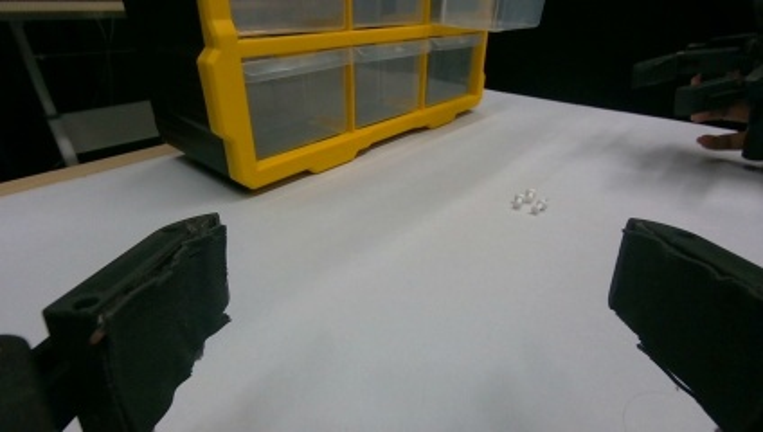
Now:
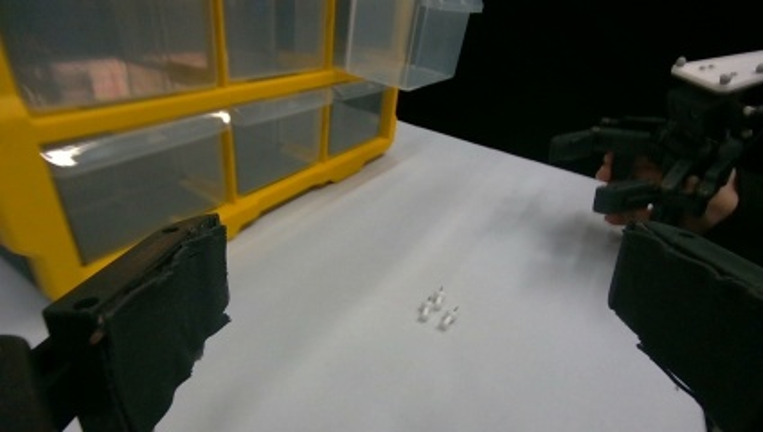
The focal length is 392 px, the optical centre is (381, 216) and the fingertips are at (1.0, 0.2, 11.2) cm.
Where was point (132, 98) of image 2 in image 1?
[291, 32]
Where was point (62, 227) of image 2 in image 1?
[247, 123]
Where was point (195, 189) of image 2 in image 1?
[320, 125]
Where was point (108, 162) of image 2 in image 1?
[277, 76]
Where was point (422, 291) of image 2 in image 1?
[514, 192]
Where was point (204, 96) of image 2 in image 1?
[336, 35]
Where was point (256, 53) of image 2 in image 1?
[369, 9]
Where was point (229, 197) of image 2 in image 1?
[349, 125]
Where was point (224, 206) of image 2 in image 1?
[344, 133]
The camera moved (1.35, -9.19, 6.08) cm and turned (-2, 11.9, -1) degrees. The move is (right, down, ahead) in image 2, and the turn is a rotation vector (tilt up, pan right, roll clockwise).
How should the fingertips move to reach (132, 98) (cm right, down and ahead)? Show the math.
Same point in image 1: (291, 32)
Lens distortion: small
Corrected for the turn = (291, 32) rotated by (2, -11.9, 1) degrees = (201, -2)
Parallax in y = -2 - 98 = -100 px
Pixels from centre = -2 - 216 = -218 px
Depth = (focal length × move down - pixels from centre × move ahead) / parallax = (392 × (-9.19) - (-218) × 6.08) / (-100) = (-3602.48 - (-1325.44)) / (-100) = -2277.04 / (-100) = 22.8 cm
Right of the camera ≈ -14.7 cm
Down from the camera ≈ -6.9 cm
Offset = (right, down, depth) - fingertips = (-14.7, -6.9, 22.8) - (1.0, 0.2, 11.2) = (-15.7, -7.1, 11.6) cm
Would closing now pinch that exact spot? no
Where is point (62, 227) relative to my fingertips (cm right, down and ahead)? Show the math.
Same point in image 1: (247, 123)
Lens distortion: small
Corrected for the turn = (247, 123) rotated by (2, -11.9, 1) degrees = (148, 95)
Parallax in y = 95 - 227 = -132 px
Pixels from centre = 95 - 216 = -121 px
Depth = (focal length × move down - pixels from centre × move ahead) / parallax = (392 × (-9.19) - (-121) × 6.08) / (-132) = (-3602.48 - (-735.68)) / (-132) = -2866.8 / (-132) = 21.7 cm
Right of the camera ≈ -17.9 cm
Down from the camera ≈ 0.6 cm
Offset = (right, down, depth) - fingertips = (-17.9, 0.6, 21.7) - (1.0, 0.2, 11.2) = (-18.9, 0.4, 10.5) cm
Would closing now pinch that exact spot? no
